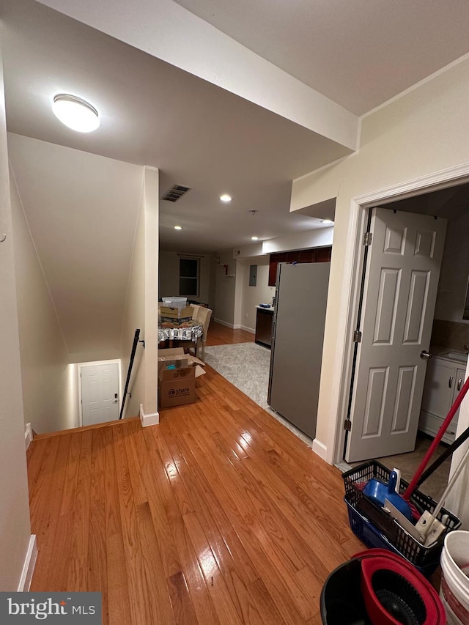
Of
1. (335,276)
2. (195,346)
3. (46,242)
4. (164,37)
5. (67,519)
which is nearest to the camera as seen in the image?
(164,37)

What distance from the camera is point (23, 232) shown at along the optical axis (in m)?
2.18

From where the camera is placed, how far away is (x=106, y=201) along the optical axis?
2291 millimetres

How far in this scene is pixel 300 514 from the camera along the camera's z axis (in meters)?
1.52

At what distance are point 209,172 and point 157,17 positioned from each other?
3.63 ft

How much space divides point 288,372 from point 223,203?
213cm

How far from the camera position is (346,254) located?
5.94 ft

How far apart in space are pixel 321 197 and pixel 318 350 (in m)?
1.30

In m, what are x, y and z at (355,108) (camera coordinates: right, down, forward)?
(0.80, -1.36, 1.62)

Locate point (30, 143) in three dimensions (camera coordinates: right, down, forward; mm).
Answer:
(-1479, -1221, 1774)

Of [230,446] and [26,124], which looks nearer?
[26,124]

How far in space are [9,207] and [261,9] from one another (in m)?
1.37

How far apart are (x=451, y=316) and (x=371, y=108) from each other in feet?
6.76

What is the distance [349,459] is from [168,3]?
2.95 m

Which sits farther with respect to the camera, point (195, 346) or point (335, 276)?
point (195, 346)

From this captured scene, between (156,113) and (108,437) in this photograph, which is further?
(108,437)

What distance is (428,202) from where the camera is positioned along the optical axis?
2.02 m

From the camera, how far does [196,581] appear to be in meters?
1.15

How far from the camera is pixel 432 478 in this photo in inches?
75.9

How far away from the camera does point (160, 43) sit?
3.52ft

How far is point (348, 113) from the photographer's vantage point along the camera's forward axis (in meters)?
1.66

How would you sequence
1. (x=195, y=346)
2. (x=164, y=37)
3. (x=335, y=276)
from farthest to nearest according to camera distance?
(x=195, y=346) > (x=335, y=276) > (x=164, y=37)

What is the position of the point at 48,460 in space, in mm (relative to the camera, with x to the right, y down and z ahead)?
(-1424, 1134, 1877)
